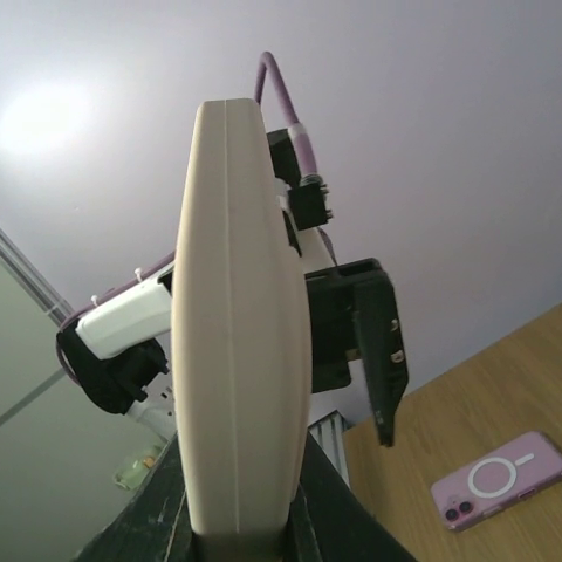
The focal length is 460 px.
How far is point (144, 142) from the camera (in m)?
0.769
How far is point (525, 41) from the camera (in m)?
0.661
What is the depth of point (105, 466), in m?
1.021
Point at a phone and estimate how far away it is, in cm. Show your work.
Location: (527, 465)
Edge pixels: (439, 512), (556, 449)
Span in the image = sqrt((556 - 439)^2 + (512 - 449)^2) = 133 px
True span: about 14.9 cm
Depth = focal length * true span / span in the image = 460 * 14.9 / 133 = 51.5 cm
